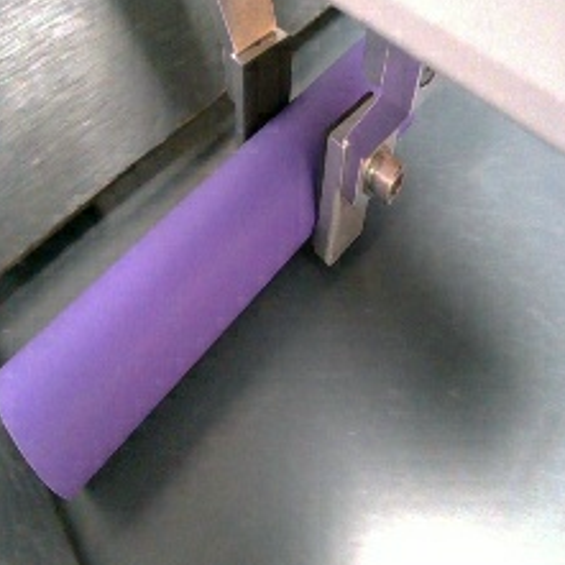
[INFO] farthest of the spot at pixel x=241, y=60 and the spot at pixel x=530, y=139: spot at pixel x=530, y=139
[INFO] which farther the spot at pixel x=24, y=538 vs the spot at pixel x=469, y=430: spot at pixel x=469, y=430
[INFO] the spot at pixel x=264, y=415 z-depth (inches): 4.9
